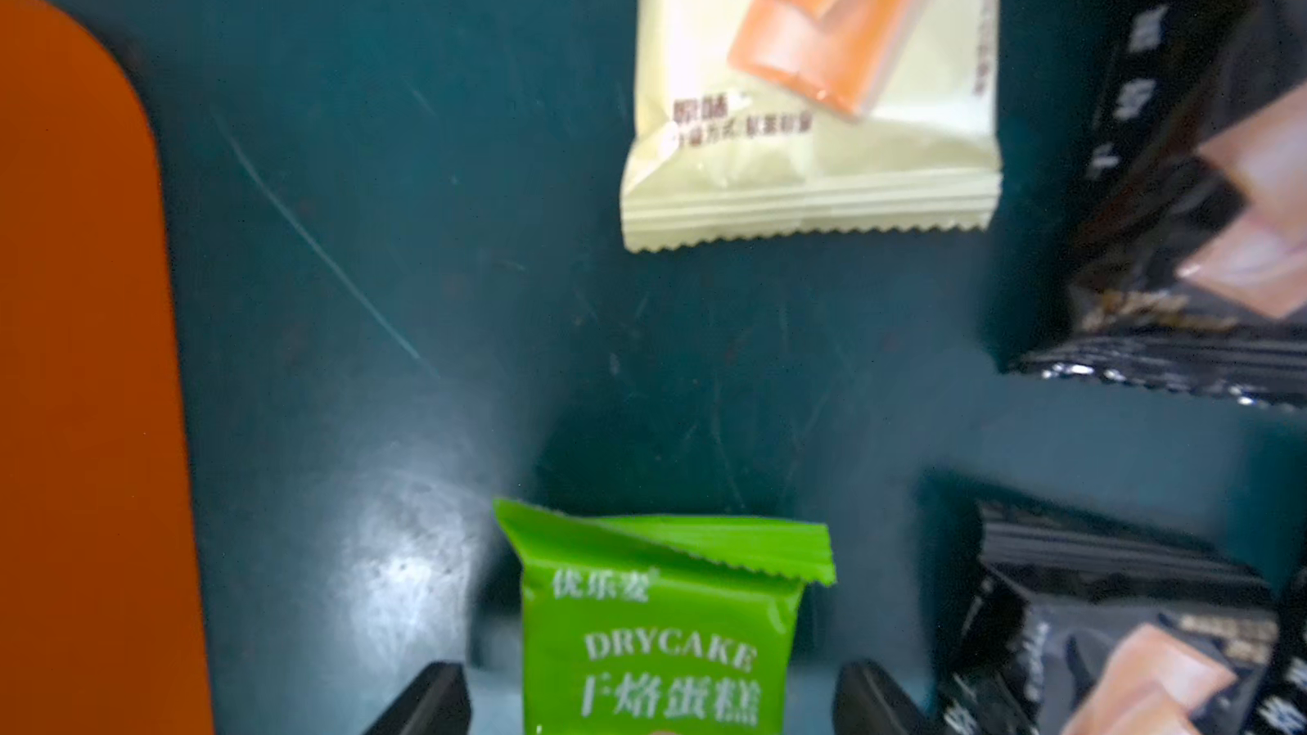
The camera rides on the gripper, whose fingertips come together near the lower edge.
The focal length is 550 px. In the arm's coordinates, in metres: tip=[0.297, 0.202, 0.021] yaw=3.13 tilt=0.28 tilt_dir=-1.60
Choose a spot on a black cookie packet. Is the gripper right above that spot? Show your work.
Black cookie packet: at (1099, 687)
Where the gripper would land: (659, 708)
Offset right in the picture: about 0.072 m
Offset up in the picture: about 0.007 m
Picture right, in the arm's axes = (cos(yaw), sin(yaw)) = (cos(3.13), sin(3.13)) = (-1.000, 0.012)
Picture up, in the arm's axes = (-sin(yaw), cos(yaw)) = (-0.012, -1.000)
Move = offset right * picture right + offset up * picture up = 0.072 * (-1.000, 0.012) + 0.007 * (-0.012, -1.000) = (-0.072, -0.006) m
New position = tip + move = (0.297, 0.202) + (-0.072, -0.006) = (0.225, 0.196) m
Distance to move = sqrt((-0.072)^2 + (-0.006)^2) = 0.072 m
Lined up (within 0.02 m)? 0.072 >= 0.02, so no
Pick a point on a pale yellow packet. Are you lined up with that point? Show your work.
Pale yellow packet: at (810, 124)
Where the gripper would land: (659, 708)
Offset right in the picture: about 0.020 m
Offset up in the picture: about 0.087 m
Picture right, in the arm's axes = (cos(yaw), sin(yaw)) = (cos(3.13), sin(3.13)) = (-1.000, 0.012)
Picture up, in the arm's axes = (-sin(yaw), cos(yaw)) = (-0.012, -1.000)
Move = offset right * picture right + offset up * picture up = 0.020 * (-1.000, 0.012) + 0.087 * (-0.012, -1.000) = (-0.021, -0.087) m
New position = tip + move = (0.297, 0.202) + (-0.021, -0.087) = (0.276, 0.115) m
Distance to move = sqrt((-0.021)^2 + (-0.087)^2) = 0.089 m
Lined up (within 0.02 m)? 0.089 >= 0.02, so no
